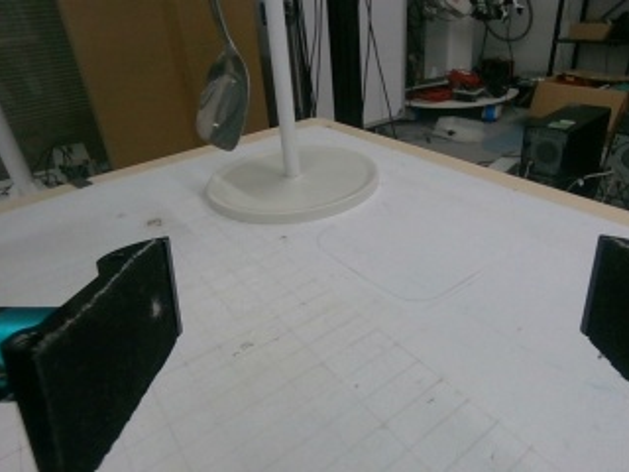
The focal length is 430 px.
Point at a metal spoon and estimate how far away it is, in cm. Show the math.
Position in the image: (223, 97)
Opposite edges: (209, 74), (248, 78)
Size in the image = sqrt((248 - 209)**2 + (78 - 74)**2) = 39 px
Real size ~ 3.2 cm
Distance from the camera = focal length * real size / size in the image = 430 * 3.2 / 39 = 35.3 cm
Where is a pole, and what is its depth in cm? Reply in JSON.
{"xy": [282, 89], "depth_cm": 46.4}
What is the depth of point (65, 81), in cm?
214.3
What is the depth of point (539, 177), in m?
1.618
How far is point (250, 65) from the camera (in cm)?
195.7
